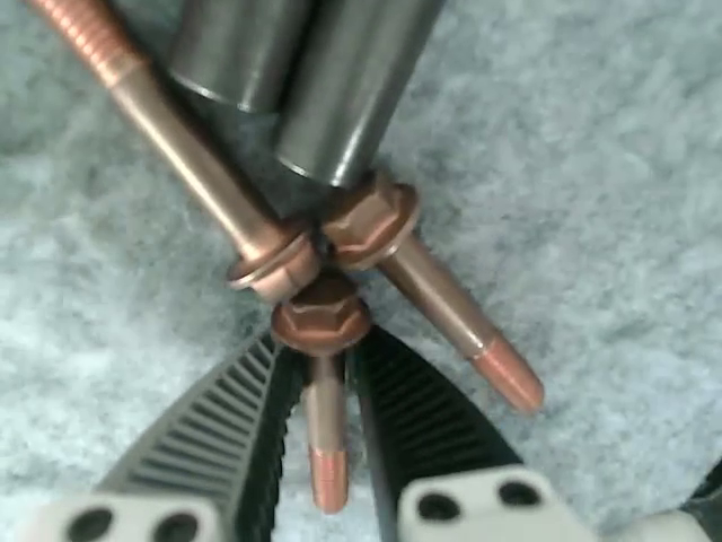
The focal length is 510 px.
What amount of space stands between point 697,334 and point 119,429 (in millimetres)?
148

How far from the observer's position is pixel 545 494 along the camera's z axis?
0.07 meters

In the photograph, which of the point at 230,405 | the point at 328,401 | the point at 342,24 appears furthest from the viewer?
the point at 328,401

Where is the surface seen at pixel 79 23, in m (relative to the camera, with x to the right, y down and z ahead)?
(-0.044, -0.039, 0.080)

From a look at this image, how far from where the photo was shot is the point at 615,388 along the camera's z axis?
132 mm

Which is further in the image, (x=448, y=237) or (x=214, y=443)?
(x=448, y=237)

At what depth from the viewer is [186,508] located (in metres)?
0.07

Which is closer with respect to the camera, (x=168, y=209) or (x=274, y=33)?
(x=274, y=33)

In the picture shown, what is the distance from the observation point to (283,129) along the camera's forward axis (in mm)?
83

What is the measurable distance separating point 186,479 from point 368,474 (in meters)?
0.07

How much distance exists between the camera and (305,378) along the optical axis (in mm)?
117

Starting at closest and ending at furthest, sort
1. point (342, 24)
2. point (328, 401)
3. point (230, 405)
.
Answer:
point (342, 24), point (230, 405), point (328, 401)

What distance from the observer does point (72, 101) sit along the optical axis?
9.2 centimetres

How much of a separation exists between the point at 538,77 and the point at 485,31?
0.043 feet

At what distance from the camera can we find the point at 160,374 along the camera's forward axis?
124 mm

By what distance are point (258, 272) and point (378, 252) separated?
2.2cm

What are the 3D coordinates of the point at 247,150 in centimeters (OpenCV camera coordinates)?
(-2.1, -2.3, 9.7)

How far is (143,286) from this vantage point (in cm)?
11.2

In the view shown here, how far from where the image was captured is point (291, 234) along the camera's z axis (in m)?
0.09

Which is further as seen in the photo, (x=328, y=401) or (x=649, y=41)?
(x=328, y=401)

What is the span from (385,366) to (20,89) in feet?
0.28

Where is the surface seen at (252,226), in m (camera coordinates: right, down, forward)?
(-0.020, -0.008, 0.093)

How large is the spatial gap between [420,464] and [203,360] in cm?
6.2
